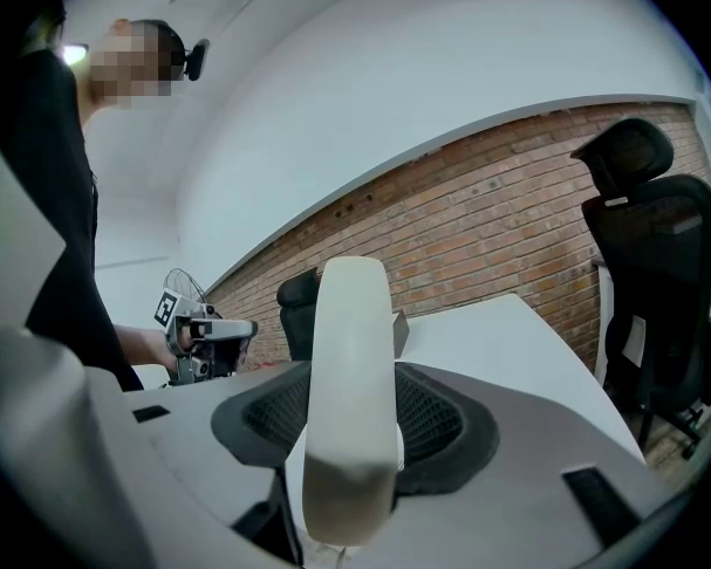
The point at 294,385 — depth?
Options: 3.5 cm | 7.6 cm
7.6 cm

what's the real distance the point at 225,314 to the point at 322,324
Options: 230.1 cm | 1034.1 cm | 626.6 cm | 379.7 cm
230.1 cm

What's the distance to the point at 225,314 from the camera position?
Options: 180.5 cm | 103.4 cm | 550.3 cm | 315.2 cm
180.5 cm

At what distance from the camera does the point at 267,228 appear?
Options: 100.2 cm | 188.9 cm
100.2 cm

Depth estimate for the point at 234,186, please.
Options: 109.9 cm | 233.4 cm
109.9 cm

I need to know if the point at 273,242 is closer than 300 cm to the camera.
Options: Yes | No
Yes

